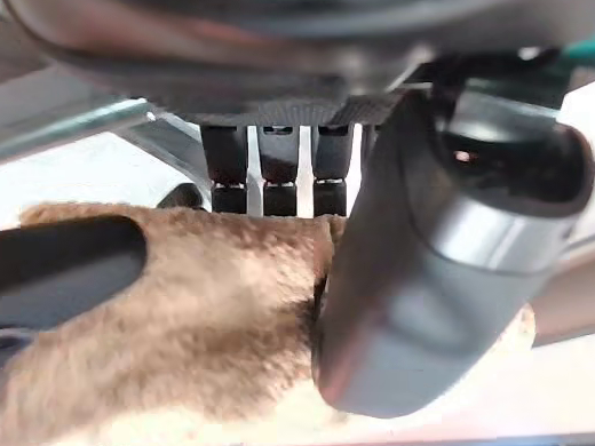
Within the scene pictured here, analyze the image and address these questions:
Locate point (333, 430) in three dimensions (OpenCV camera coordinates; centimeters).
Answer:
(1.2, 6.7, 11.3)

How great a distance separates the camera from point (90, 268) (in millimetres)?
78

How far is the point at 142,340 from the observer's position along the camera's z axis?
10.5 cm

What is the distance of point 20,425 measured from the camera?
0.330 feet

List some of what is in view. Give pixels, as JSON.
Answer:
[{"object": "cloth", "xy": [197, 329]}]

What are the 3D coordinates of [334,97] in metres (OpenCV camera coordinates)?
(0.007, -0.022, 0.062)

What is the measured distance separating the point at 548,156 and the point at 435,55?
2.3 cm

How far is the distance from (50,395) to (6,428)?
0.051ft

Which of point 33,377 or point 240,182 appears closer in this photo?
point 33,377

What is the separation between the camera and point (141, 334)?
0.105 m

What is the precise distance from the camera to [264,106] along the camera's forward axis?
0.232 ft

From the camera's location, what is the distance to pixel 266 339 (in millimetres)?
108

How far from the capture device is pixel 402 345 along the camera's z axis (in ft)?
0.235

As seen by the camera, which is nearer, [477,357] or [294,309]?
[477,357]

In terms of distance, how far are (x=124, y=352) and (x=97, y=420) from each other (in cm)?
1.9

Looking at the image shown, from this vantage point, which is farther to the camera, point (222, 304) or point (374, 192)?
point (222, 304)

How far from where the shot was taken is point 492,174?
51 millimetres
